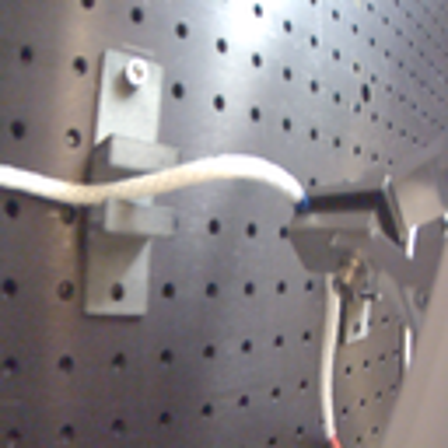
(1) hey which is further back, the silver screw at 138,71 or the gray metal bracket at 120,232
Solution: The silver screw
